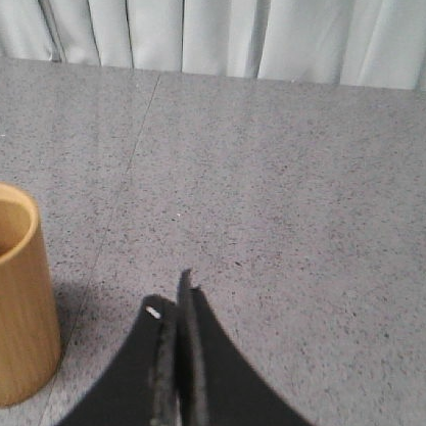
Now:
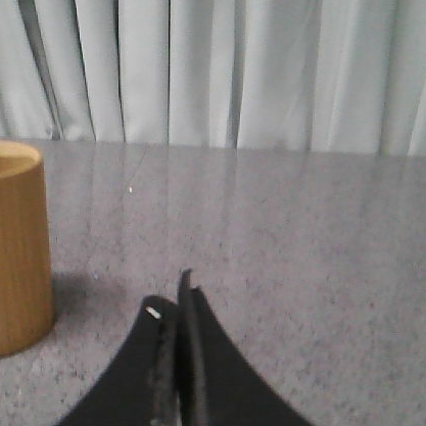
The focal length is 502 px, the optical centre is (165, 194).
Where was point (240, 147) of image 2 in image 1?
[261, 78]
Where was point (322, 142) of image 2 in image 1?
[354, 74]
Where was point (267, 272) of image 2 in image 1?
[283, 280]
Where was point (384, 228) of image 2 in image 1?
[413, 211]
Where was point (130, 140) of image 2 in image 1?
[139, 65]
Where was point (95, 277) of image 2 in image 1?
[103, 289]
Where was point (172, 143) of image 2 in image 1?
[185, 71]
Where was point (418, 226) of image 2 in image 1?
out of view
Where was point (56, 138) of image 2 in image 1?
[57, 60]
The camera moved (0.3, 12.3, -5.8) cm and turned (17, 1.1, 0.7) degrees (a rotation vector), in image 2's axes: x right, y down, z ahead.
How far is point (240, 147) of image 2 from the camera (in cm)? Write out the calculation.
Same point in image 1: (261, 78)
Lens distortion: small
Without the rotation = (261, 78) rotated by (-17, -1.1, -0.7) degrees = (248, 228)
Disparity in y = 228 - 147 = 81 px
Pixels from centre = 228 - 194 = 34 px
Depth = (focal length * move down - pixels from centre * move ahead) / disparity = (502 * 12.3 - 34 * (-5.8)) / 81 = (6174.6 - (-197.2)) / 81 = 6371.8 / 81 = 78.7 cm
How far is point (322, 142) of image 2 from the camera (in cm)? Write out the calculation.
Same point in image 1: (354, 74)
Lens distortion: small
Without the rotation = (354, 74) rotated by (-17, -1.1, -0.7) degrees = (338, 223)
Disparity in y = 223 - 142 = 81 px
Pixels from centre = 223 - 194 = 29 px
Depth = (focal length * move down - pixels from centre * move ahead) / disparity = (502 * 12.3 - 29 * (-5.8)) / 81 = (6174.6 - (-168.2)) / 81 = 6342.8 / 81 = 78.3 cm
